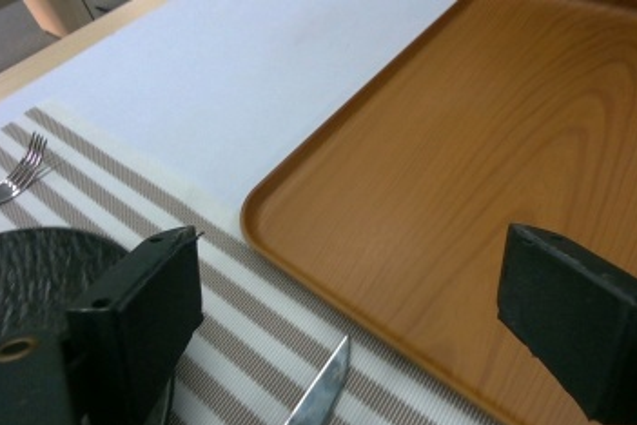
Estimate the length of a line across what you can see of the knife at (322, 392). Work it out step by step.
Physical span ≈ 1.4 cm
Edge pixels: (311, 385), (337, 403)
Span in pixels = √((337 − 311)² + (403 − 385)²) = 32 px
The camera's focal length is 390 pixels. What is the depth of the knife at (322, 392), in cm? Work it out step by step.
Depth = focal length × physical span ÷ span in pixels = 390 × 1.4 ÷ 32 = 17.1 cm
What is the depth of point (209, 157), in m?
0.289
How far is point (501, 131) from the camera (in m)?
0.272
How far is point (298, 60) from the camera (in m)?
0.353
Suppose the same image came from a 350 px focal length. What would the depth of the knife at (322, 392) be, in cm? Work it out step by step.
Depth = focal length × physical span ÷ span in pixels = 350 × 1.4 ÷ 32 = 15.3 cm
